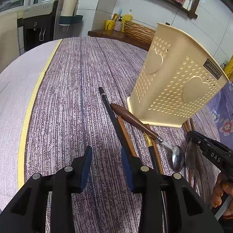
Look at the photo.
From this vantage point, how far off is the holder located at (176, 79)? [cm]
It's 11.2 centimeters away.

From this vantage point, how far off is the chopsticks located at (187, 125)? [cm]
It's 23.1 centimeters away.

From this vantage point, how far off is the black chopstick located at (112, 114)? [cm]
It's 17.8 centimeters away.

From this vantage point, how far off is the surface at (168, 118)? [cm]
It's 18.5 centimeters away.

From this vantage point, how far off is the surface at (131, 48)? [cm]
It's 47.8 centimeters away.

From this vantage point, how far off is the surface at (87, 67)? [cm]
It's 24.9 centimeters away.

